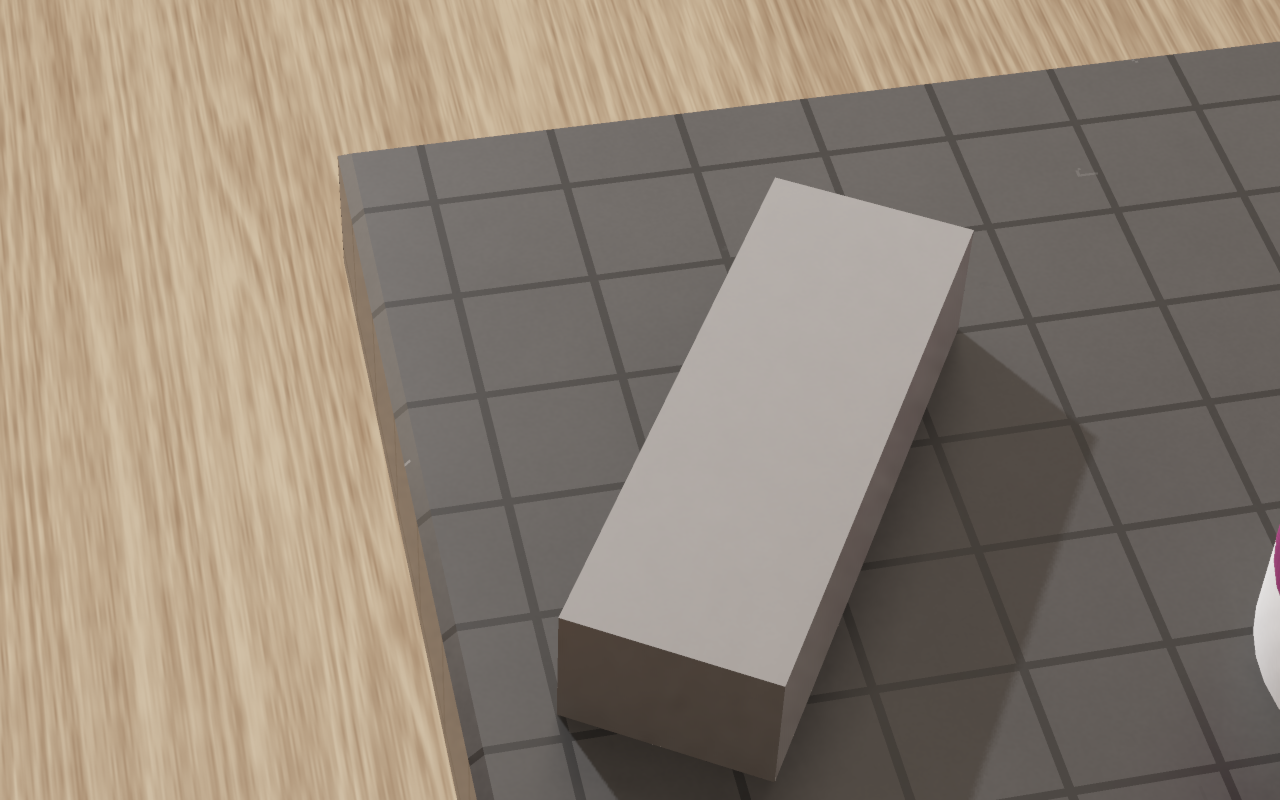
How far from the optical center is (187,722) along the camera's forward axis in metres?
1.478

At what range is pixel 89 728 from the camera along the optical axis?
4.834 ft

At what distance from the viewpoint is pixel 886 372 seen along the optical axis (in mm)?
398

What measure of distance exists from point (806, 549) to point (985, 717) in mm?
34

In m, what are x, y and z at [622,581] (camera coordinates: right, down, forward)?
(-0.002, 0.023, 0.371)

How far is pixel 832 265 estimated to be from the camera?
1.354 ft

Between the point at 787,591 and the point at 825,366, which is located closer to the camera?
the point at 787,591

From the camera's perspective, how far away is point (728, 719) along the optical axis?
0.369m

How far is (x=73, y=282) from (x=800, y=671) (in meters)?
1.373

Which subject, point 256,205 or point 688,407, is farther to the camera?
point 256,205

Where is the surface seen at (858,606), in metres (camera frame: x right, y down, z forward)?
(0.030, 0.028, 0.396)

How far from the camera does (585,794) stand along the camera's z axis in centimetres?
37.3

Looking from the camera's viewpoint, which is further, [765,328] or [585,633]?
[765,328]

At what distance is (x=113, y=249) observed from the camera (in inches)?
67.45

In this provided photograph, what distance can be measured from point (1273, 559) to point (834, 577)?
0.197 feet

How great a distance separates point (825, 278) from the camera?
411mm

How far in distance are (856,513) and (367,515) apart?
1211mm

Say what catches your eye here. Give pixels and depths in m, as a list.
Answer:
- block [763,481]: 0.384 m
